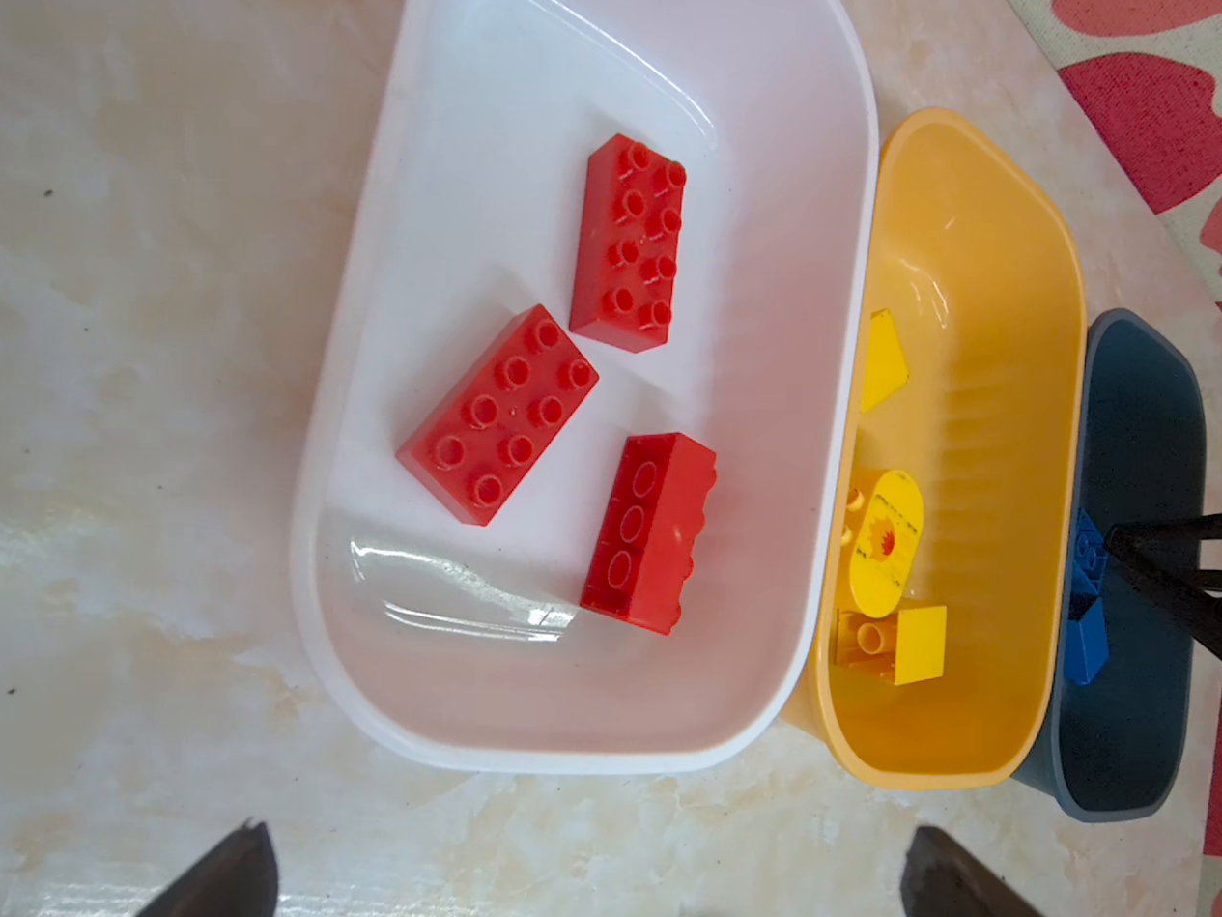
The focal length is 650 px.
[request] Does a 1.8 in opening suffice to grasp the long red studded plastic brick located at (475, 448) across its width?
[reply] Yes.
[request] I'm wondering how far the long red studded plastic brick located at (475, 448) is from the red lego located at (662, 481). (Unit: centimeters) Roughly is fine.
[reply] approx 7 cm
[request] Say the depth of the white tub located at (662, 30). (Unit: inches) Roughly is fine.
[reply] Approximately 9 in.
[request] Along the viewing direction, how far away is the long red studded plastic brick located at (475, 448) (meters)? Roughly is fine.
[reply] It's about 0.20 m away.
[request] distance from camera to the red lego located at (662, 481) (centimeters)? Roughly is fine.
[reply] 23 cm from the camera.
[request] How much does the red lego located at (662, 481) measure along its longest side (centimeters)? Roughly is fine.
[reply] Estimated 6 cm.
